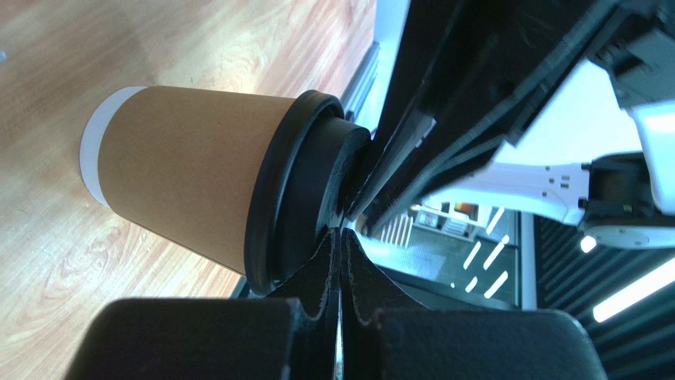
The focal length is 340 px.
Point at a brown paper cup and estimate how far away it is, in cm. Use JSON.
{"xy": [176, 140], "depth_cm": 12.4}
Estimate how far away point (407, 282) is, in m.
4.165
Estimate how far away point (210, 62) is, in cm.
20.2
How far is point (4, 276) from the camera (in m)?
0.122
